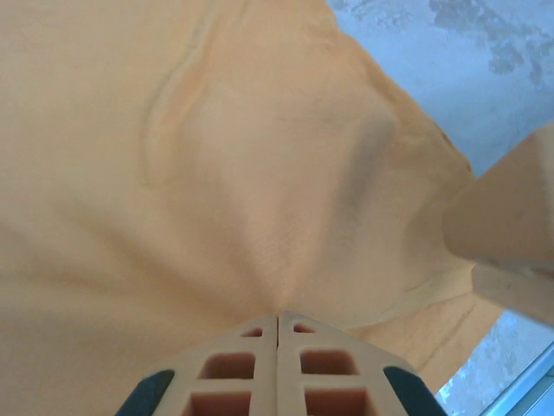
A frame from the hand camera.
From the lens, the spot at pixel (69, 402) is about 20.6 centimetres away.
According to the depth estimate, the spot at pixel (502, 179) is 8.6 centimetres from the camera.
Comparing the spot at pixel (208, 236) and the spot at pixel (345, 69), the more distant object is the spot at pixel (345, 69).
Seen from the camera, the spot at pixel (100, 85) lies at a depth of 29.0 centimetres.
